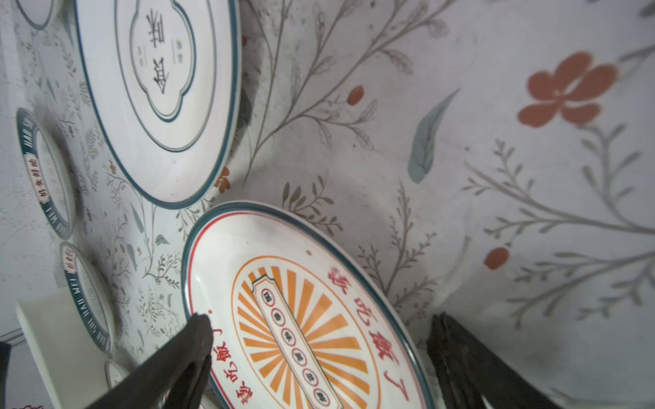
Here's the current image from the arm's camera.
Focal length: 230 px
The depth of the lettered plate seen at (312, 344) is 0.133 metres.
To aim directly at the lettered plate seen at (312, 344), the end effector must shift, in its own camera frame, down.
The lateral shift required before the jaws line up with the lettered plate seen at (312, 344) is 0.006 metres left.
